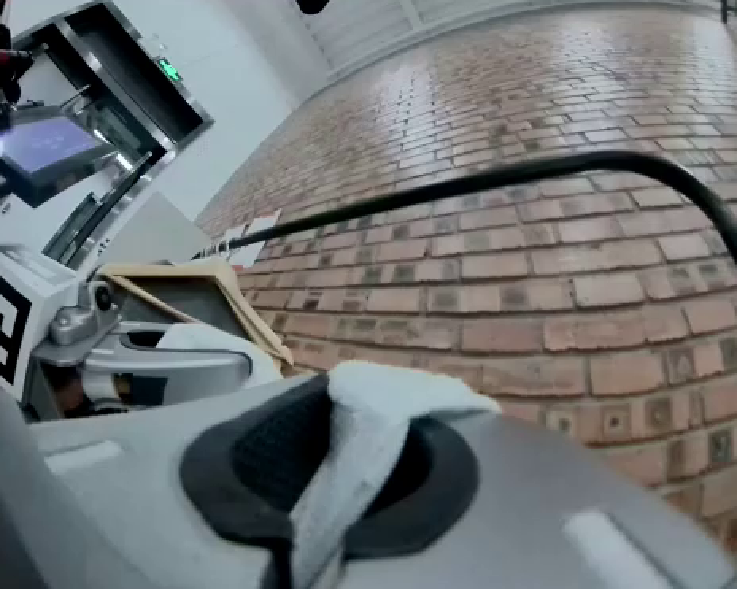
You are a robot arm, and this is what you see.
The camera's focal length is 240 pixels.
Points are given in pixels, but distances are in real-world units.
Point x=474, y=338 lies at a distance from point x=443, y=373 of about 7.0 cm.
In camera coordinates, point x=474, y=338 has a depth of 36.4 cm.
Measured from the camera, point x=275, y=121 sits behind point x=475, y=116 by 197.3 cm.
The estimated depth of point x=200, y=127 from the camera is 178.8 cm.
The real-world distance between point x=505, y=256 and point x=323, y=180 is approximately 76.1 cm.
The image puts point x=323, y=180 at a depth of 88.8 cm.
